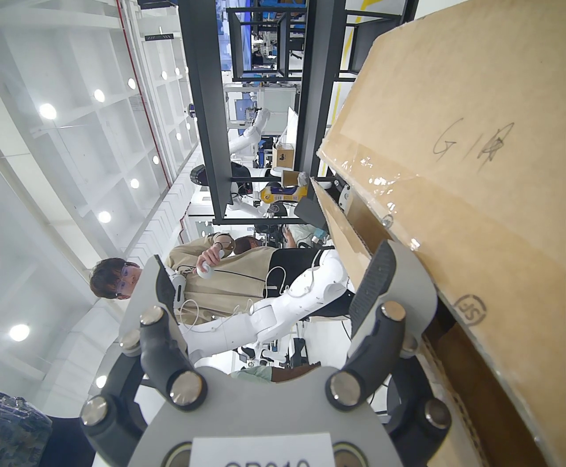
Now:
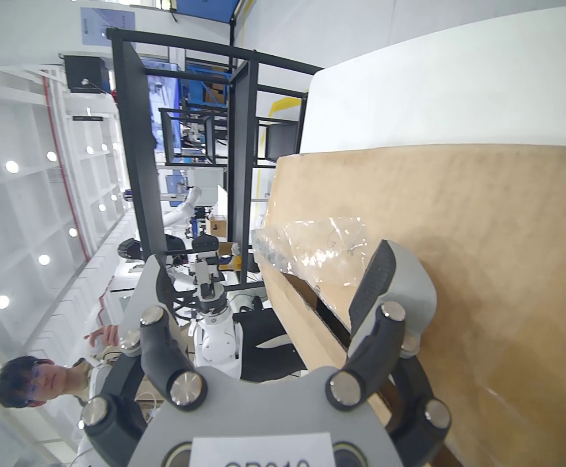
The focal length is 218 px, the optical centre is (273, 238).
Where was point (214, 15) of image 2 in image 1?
out of view
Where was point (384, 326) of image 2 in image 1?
on the gripper
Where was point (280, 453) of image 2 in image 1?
on the gripper
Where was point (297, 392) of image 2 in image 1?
on the gripper
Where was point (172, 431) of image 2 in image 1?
on the gripper
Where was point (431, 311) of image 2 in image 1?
on the gripper
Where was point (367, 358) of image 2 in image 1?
on the gripper
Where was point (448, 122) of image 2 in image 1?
out of view
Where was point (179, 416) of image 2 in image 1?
on the gripper
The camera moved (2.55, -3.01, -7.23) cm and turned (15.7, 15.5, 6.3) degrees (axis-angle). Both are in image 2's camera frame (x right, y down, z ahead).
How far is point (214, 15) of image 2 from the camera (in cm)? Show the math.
Same point in image 1: out of view, so can't triangulate
Estimated depth ≈ 282.9 cm
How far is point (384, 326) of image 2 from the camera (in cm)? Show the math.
Same point in image 1: it moves with the camera, so can't triangulate
Estimated depth ≈ 7.2 cm
